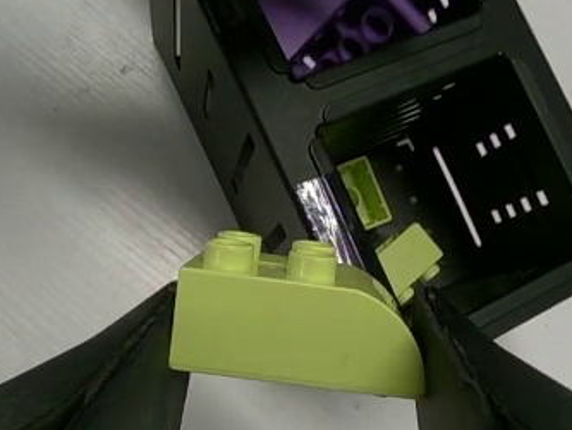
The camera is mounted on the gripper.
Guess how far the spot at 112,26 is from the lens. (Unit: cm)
34.7
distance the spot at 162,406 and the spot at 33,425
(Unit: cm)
5.1
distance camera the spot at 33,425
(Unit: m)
0.074
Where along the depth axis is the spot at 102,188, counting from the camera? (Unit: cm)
33.2
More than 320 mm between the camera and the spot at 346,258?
nope
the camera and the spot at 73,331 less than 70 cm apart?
yep
